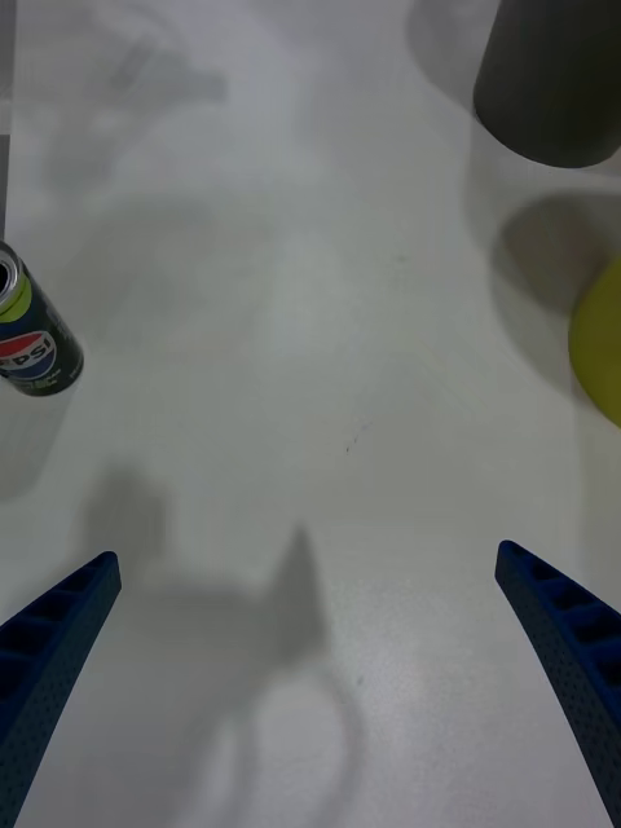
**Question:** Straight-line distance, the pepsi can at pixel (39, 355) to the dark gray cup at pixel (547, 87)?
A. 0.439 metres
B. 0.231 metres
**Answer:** A

